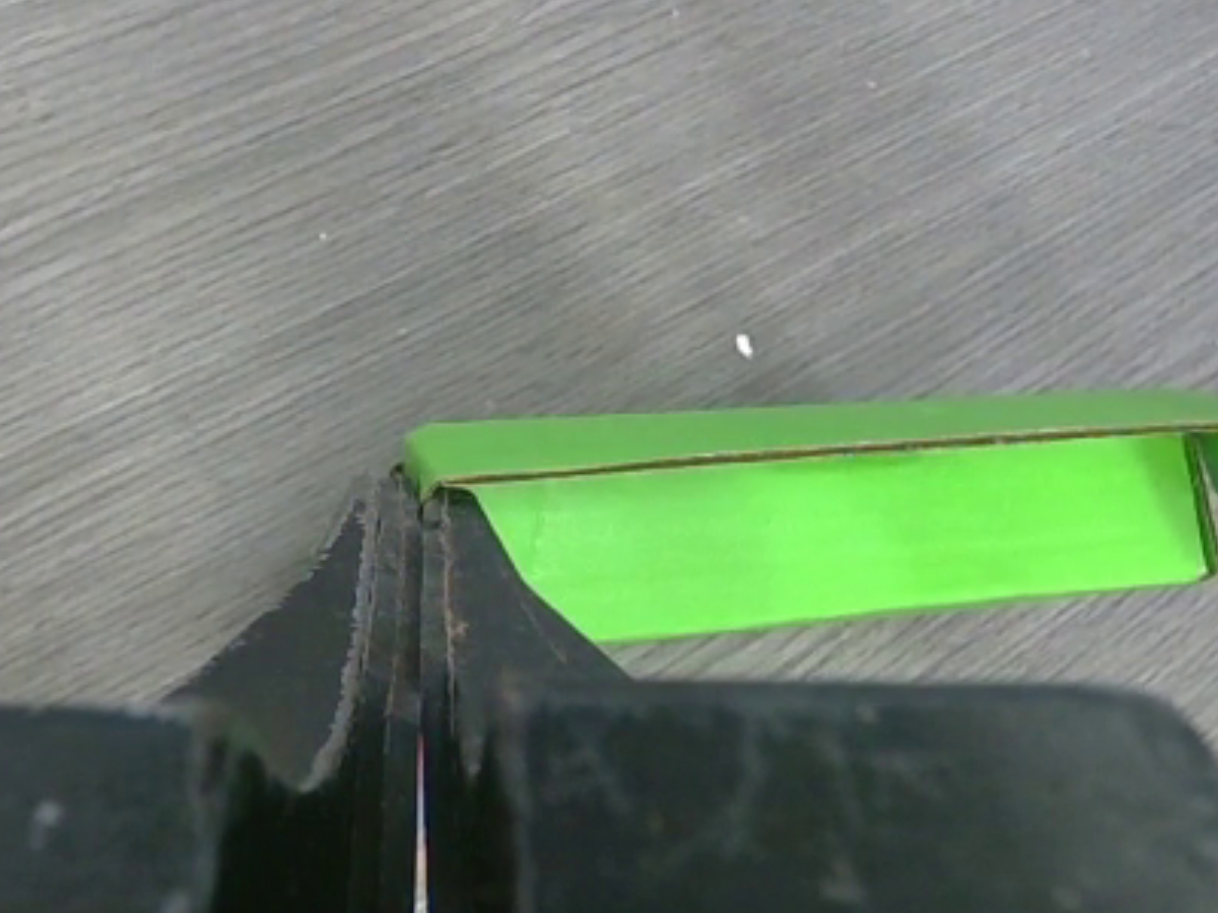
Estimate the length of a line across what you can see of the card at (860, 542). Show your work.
Actual span: about 2.9 cm
Endpoints: (855, 406), (864, 616)
Apparent span = sqrt((864 - 855)^2 + (616 - 406)^2) = 210 px
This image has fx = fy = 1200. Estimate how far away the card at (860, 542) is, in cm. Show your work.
Distance = focal length * actual span / apparent span = 1200 * 2.9 / 210 = 16.6 cm
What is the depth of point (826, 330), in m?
0.271
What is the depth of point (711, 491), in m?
0.160
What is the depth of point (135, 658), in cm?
21.5
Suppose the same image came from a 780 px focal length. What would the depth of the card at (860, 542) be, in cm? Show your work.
Distance = focal length * actual span / apparent span = 780 * 2.9 / 210 = 10.8 cm
